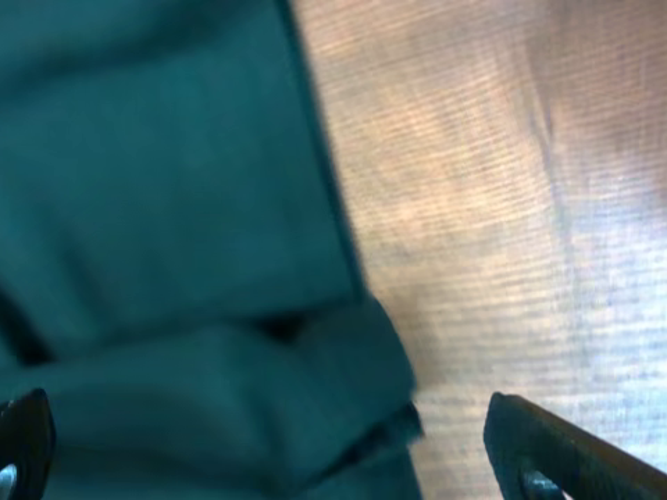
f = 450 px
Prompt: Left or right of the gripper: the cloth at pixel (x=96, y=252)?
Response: Left

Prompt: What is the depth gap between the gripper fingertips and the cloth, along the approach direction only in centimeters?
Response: 8.2 cm

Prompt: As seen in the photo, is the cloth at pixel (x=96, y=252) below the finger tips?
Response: No

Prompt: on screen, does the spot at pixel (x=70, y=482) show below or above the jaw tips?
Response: Below

